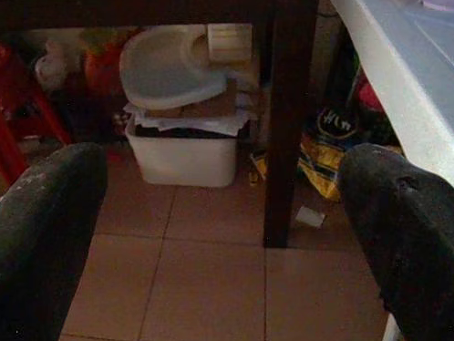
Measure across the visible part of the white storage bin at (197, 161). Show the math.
Actual size ≈ 29.5 cm
Edge pixels: (133, 148), (235, 169)
Apparent size = sqrt((235 - 133)^2 + (169 - 148)^2) = 104 px
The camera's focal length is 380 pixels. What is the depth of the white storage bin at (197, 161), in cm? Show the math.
Depth = focal length * actual size / apparent size = 380 * 29.5 / 104 = 107.8 cm
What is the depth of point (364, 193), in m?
0.089
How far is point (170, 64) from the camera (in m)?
1.115
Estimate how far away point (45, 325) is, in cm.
6.7
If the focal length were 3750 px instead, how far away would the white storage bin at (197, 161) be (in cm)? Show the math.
Depth = focal length * actual size / apparent size = 3750 * 29.5 / 104 = 1063.7 cm
